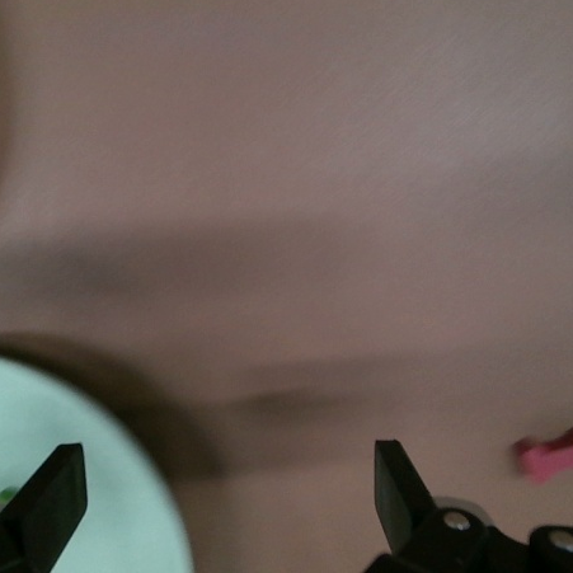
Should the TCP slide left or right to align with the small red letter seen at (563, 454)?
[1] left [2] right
[2] right
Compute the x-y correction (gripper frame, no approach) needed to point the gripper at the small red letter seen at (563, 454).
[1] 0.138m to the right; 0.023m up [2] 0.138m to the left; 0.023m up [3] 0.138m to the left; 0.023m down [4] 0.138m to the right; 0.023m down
[4] 0.138m to the right; 0.023m down
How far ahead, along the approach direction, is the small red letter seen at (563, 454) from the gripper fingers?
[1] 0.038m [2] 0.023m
[1] 0.038m
